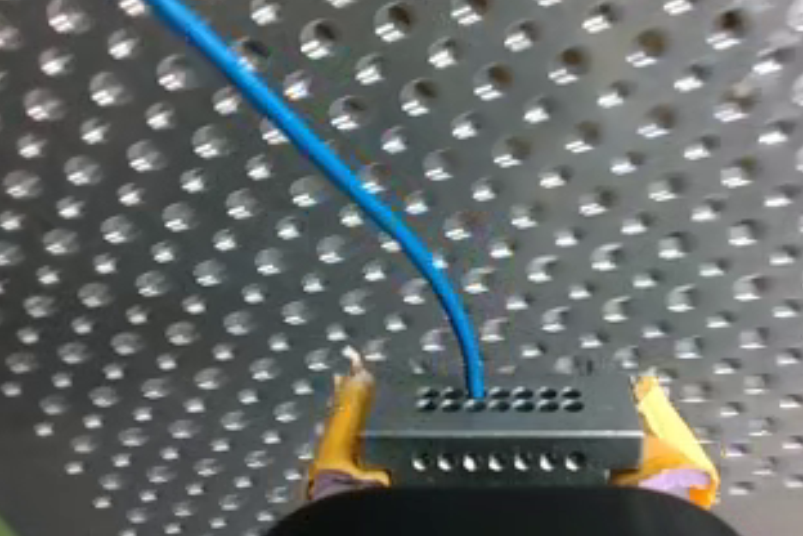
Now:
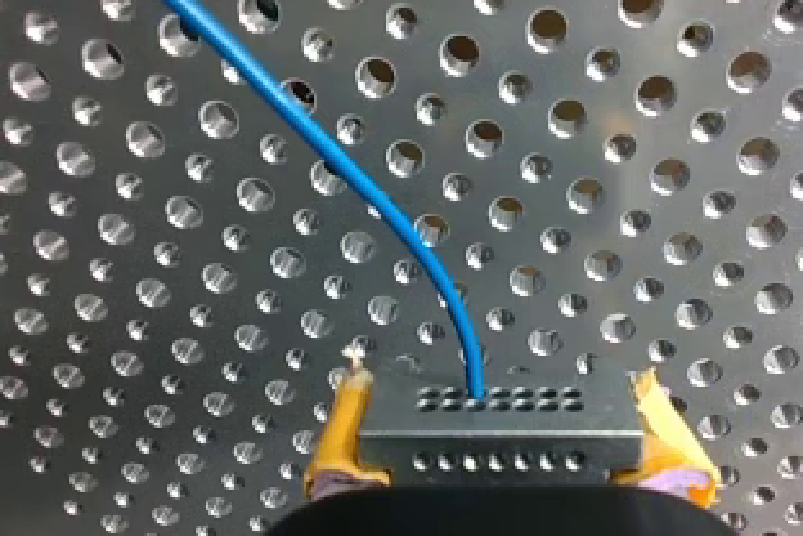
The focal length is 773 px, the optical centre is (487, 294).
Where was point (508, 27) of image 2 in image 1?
out of view
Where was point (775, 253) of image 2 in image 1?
[675, 140]
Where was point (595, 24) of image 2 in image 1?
out of view
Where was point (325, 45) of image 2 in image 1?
out of view
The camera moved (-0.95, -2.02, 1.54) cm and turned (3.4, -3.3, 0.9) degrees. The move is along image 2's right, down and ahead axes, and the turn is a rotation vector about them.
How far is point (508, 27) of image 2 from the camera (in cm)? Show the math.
Match in image 1: out of view, so can't triangulate
Depth ~ 17.0 cm
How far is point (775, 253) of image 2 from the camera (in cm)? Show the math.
Match in image 1: (675, 140)
Lens distortion: small
Without the rotation = (675, 140) rotated by (-3.4, 3.3, -0.9) degrees = (719, 182)
Shift in y = 182 - 253 = -71 px
Pixels from centre = 182 - 294 = -112 px
Depth = (focal length * move down - pixels from centre * move ahead) / shift = (773 * (-2.02) - (-112) * 1.54) / (-71) = (-1561.46 - (-172.48)) / (-71) = -1388.98 / (-71) = 19.6 cm
